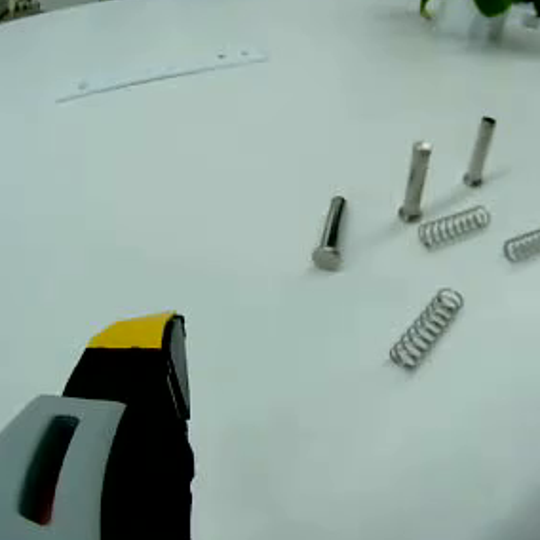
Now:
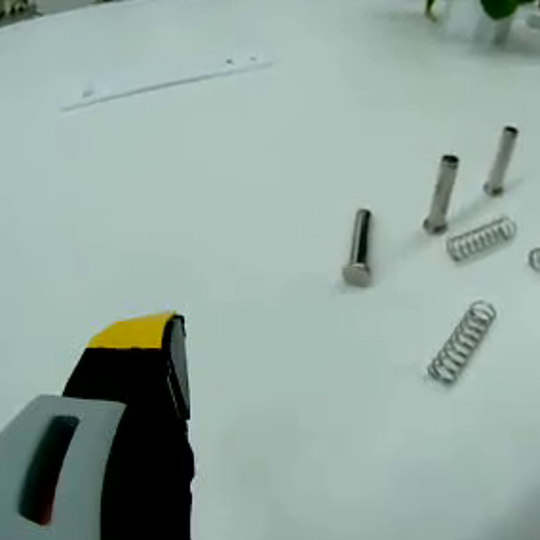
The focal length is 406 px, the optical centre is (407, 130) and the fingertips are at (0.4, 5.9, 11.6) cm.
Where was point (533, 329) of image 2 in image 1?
[504, 318]
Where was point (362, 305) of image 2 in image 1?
[331, 289]
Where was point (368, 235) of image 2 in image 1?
[342, 221]
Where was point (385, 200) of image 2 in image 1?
[360, 188]
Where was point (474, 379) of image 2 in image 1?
[437, 365]
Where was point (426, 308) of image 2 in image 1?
[394, 294]
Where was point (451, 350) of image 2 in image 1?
[415, 336]
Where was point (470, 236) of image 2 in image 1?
[443, 224]
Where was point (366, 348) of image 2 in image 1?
[330, 331]
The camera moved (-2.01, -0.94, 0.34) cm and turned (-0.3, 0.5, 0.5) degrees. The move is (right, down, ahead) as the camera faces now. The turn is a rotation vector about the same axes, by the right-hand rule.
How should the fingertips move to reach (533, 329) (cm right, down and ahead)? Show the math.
In image 1: (504, 318)
Lens distortion: too large to triangulate
Depth by eye ≈ 21.2 cm
Right of the camera ≈ 7.5 cm
Down from the camera ≈ 11.8 cm
Offset = (right, down, depth) - fingertips = (7.5, 11.8, 21.2) - (0.4, 5.9, 11.6) = (7.1, 5.9, 9.6) cm
Between the fingers? no
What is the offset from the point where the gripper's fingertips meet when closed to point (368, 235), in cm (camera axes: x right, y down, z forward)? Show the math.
In image 1: (342, 221)
Lens distortion: small
Corrected for the turn = (342, 221) rotated by (0.3, -0.5, -0.5) degrees = (339, 219)
Parallax in x = 339 - 368 = -29 px
Pixels from centre = 339 - 407 = -68 px
Depth = (focal length × move right - pixels from centre × move ahead) / parallax = (406 × (-2.01) - (-68) × 0.34) / (-29) = (-816.06 - (-23.12)) / (-29) = -792.94 / (-29) = 27.3 cm
Right of the camera ≈ -2.7 cm
Down from the camera ≈ 7.2 cm
Offset = (right, down, depth) - fingertips = (-2.7, 7.2, 27.3) - (0.4, 5.9, 11.6) = (-3.1, 1.3, 15.7) cm
Between the fingers? no
